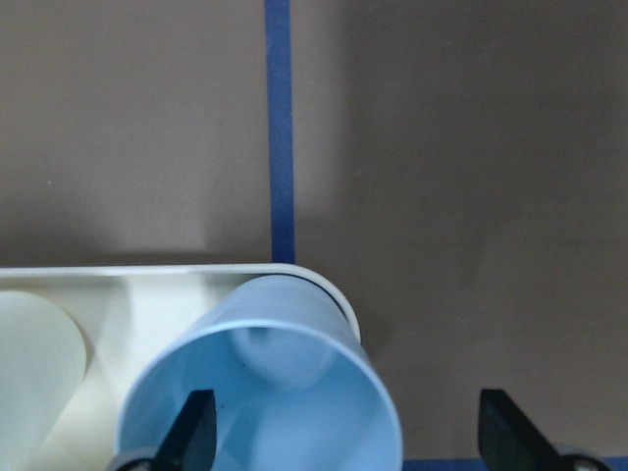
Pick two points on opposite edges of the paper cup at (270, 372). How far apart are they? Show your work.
True size ≈ 6.2 cm
Edges: (143, 372), (375, 372)
Size in pixels = 375 − 143 = 232 px
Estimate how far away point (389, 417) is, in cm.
12.7
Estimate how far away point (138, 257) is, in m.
0.198
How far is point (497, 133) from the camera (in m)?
0.189
